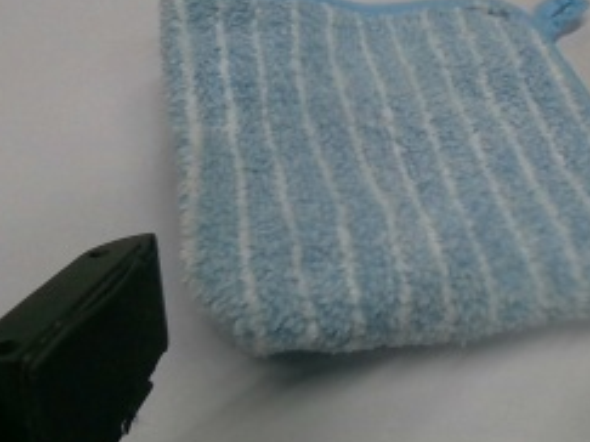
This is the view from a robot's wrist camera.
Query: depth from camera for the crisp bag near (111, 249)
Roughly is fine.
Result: I can't tell, because I don't see any crisp bag.
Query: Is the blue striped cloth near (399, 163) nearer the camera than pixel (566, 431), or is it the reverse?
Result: Pixel (566, 431), by the look of it.
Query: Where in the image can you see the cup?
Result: I can't tell, because I don't see any cup.
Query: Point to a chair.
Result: I can't tell, because I don't see any chair.
